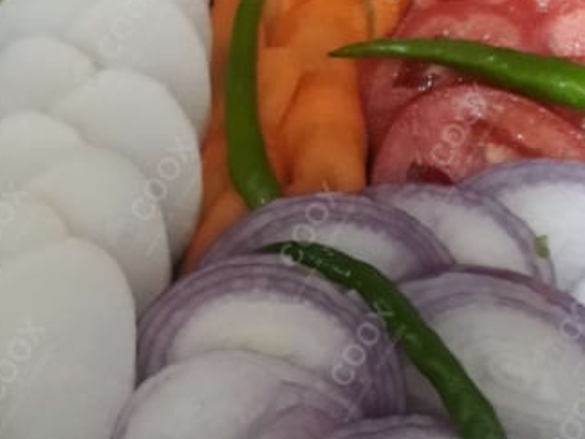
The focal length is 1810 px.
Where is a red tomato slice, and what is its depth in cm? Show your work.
Location: (472, 136)
Endpoints: (380, 147), (578, 127)
Span in the image = √((578 - 380)² + (147 - 127)²) = 199 px
Actual span ≈ 4.9 cm
Depth = focal length · actual span / span in the image = 1810 · 4.9 / 199 = 44.6 cm
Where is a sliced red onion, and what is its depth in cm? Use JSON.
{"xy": [544, 403], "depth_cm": 39.3}
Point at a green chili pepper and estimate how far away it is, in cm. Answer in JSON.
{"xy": [522, 73], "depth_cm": 44.1}
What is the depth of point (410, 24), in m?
0.47
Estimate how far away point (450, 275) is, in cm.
40.0
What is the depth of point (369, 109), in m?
0.47
